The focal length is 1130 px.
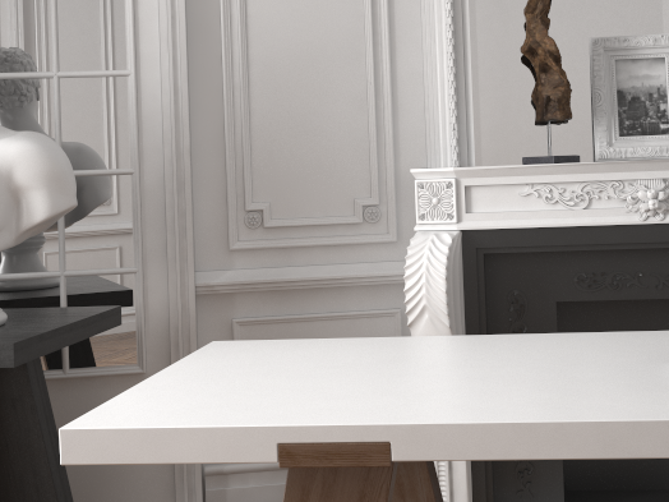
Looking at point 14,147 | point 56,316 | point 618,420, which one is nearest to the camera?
point 618,420

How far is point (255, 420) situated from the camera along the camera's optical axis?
186 cm

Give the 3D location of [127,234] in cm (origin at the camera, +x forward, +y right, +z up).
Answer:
(387, -70, 6)

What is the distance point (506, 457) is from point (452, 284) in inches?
69.4

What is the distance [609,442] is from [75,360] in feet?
8.20

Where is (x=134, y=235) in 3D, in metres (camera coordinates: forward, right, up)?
(3.87, -0.67, 0.06)

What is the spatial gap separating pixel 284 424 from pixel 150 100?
88.0 inches

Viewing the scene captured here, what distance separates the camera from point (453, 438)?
178cm

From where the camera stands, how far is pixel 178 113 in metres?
3.84

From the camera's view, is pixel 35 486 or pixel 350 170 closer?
pixel 35 486

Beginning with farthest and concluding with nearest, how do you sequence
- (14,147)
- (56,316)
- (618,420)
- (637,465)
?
(637,465)
(56,316)
(14,147)
(618,420)

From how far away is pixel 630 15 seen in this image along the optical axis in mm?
3813

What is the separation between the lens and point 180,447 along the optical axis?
1855 millimetres

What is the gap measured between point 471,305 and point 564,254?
36 centimetres

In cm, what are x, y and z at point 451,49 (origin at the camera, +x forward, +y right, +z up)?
(388, 41, 70)

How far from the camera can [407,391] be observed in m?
2.04

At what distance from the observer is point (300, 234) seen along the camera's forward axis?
13.1 feet

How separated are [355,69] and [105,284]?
1.13 meters

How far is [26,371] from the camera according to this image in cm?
326

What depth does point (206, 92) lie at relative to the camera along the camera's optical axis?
3.92 meters

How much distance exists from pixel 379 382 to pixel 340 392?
106 millimetres

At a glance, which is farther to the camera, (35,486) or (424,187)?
(424,187)

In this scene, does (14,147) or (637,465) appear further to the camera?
(637,465)
